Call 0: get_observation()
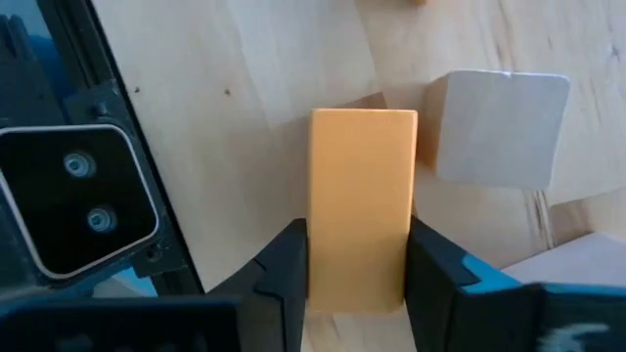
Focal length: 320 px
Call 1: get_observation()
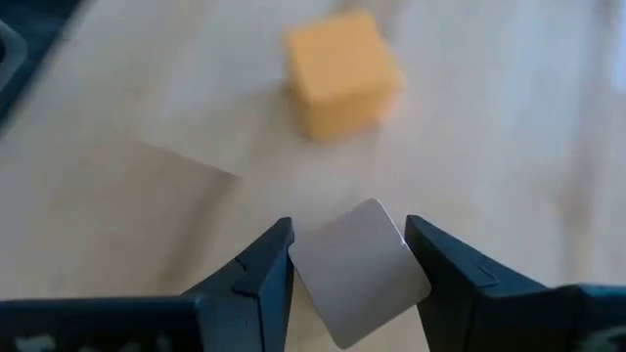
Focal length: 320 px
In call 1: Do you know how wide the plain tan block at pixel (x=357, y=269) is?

Approximately 2.9 cm.

